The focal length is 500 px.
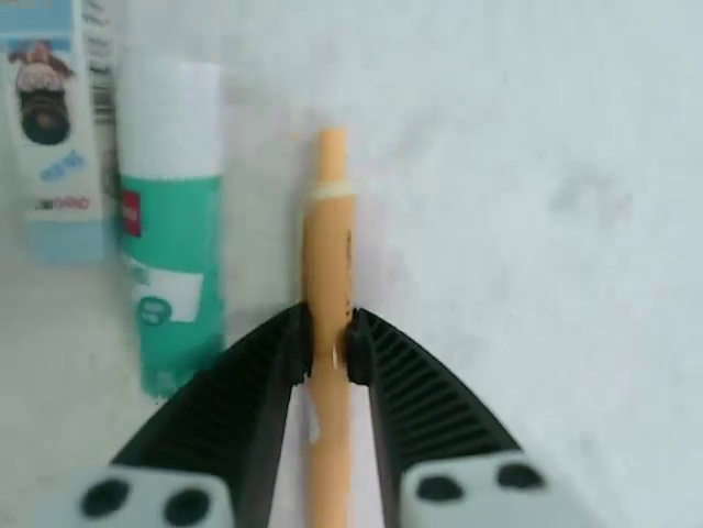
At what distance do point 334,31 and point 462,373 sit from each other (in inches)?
3.75

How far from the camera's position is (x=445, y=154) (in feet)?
0.402

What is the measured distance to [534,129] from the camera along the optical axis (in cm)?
12.0

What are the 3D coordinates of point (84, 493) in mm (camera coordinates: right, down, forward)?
(-39, 35, 74)

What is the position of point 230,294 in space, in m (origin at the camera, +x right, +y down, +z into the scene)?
(-0.031, 0.010, 0.135)

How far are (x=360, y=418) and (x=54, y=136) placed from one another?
103mm

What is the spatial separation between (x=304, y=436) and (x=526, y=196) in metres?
0.089

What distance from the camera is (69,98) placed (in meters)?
0.105

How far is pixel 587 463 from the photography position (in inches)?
5.80

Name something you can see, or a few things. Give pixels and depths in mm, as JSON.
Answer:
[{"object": "glue stick", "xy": [170, 253], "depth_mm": 111}, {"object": "orange pencil", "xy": [327, 220], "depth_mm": 123}]

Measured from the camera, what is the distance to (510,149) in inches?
4.80

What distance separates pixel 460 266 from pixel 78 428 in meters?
0.121

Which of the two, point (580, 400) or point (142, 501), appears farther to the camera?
point (580, 400)

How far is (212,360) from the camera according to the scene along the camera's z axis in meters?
0.123

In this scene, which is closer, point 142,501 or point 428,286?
point 142,501

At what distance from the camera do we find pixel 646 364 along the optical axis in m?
0.138

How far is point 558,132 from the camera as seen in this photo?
12.0 centimetres

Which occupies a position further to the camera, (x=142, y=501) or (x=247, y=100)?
(x=247, y=100)
